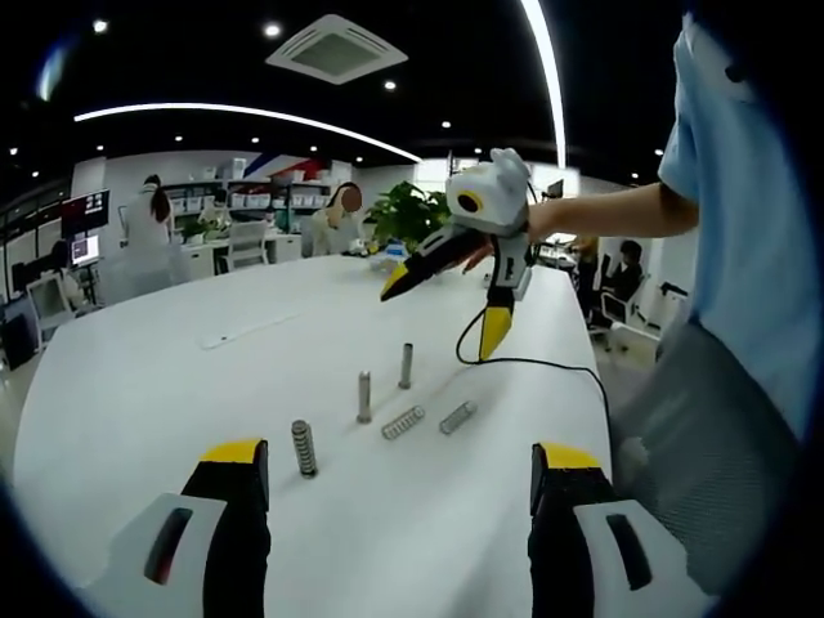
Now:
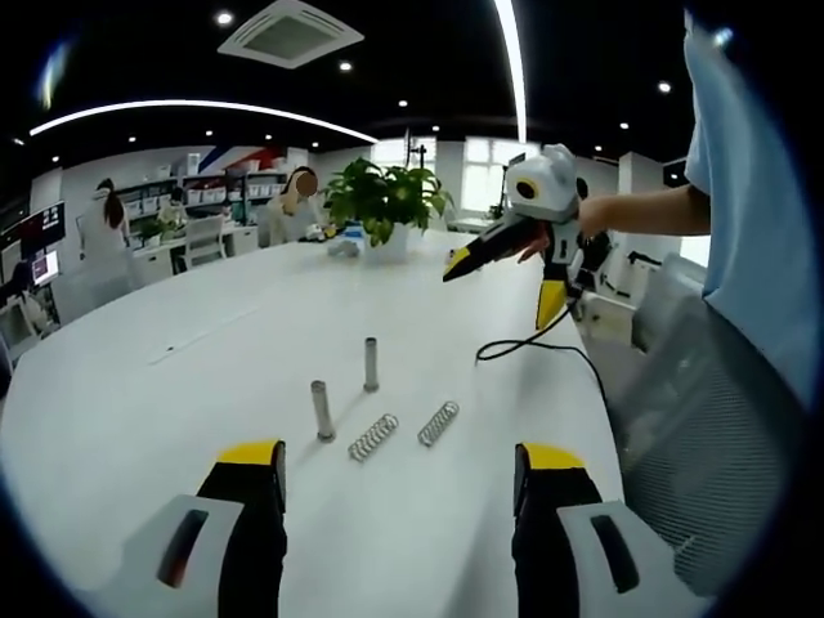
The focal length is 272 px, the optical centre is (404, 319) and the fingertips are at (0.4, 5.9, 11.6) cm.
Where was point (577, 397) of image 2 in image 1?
[582, 410]
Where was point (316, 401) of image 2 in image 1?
[360, 388]
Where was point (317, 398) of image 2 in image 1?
[362, 386]
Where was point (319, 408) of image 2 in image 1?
[363, 395]
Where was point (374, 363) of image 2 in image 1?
[409, 365]
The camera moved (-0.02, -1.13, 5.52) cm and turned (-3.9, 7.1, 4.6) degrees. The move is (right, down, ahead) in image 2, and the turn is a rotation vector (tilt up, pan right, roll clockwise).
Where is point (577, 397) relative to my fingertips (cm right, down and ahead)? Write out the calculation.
In image 1: (582, 410)
Lens distortion: too large to triangulate
Depth ≈ 26.6 cm
Right of the camera ≈ 20.5 cm
Down from the camera ≈ 9.2 cm
From the fingertips = (right, down, depth) − fingertips = (20.5, 9.2, 26.6) − (0.4, 5.9, 11.6) = (20.1, 3.3, 15.0) cm
Between the fingers? no
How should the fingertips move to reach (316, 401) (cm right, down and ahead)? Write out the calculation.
In image 1: (360, 388)
Lens distortion: too large to triangulate
Depth ≈ 19.2 cm
Right of the camera ≈ -6.7 cm
Down from the camera ≈ 6.1 cm
From the fingertips = (right, down, depth) − fingertips = (-6.7, 6.1, 19.2) − (0.4, 5.9, 11.6) = (-7.1, 0.2, 7.6) cm
Between the fingers? no
